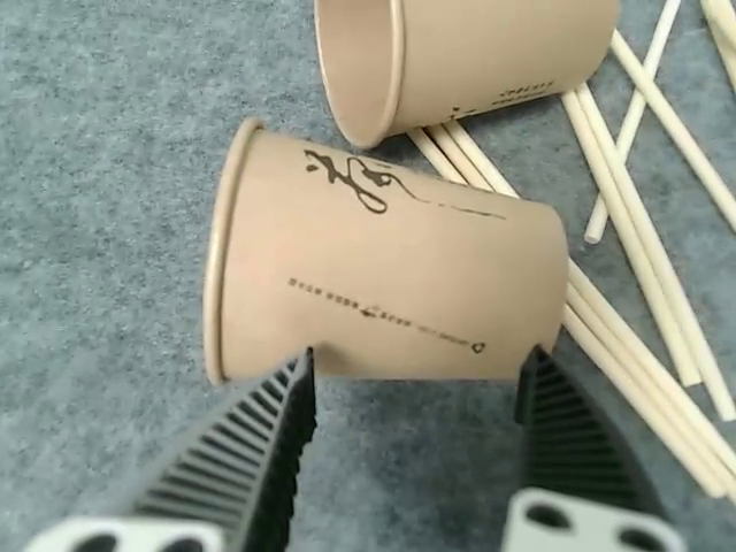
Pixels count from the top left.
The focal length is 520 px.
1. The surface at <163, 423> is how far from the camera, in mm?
~171 millimeters.
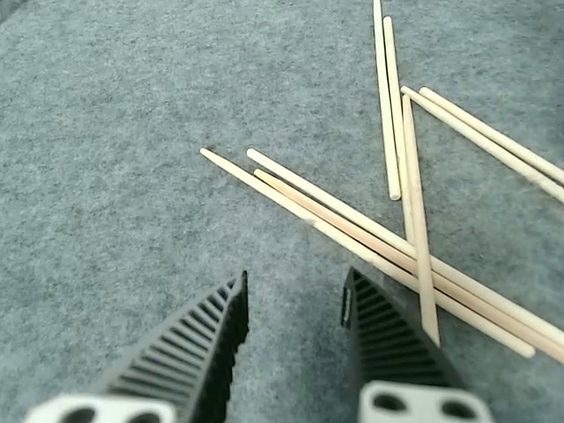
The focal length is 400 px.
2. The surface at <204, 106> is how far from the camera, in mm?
~264 millimeters.
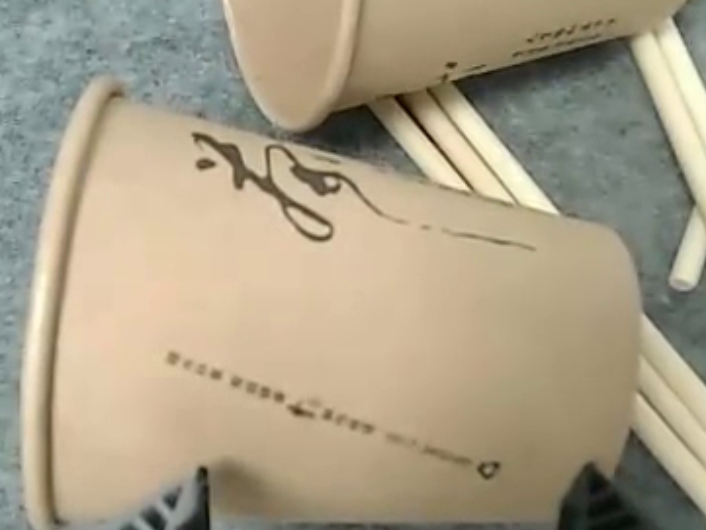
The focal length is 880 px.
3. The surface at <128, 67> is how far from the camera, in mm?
~212 millimeters.
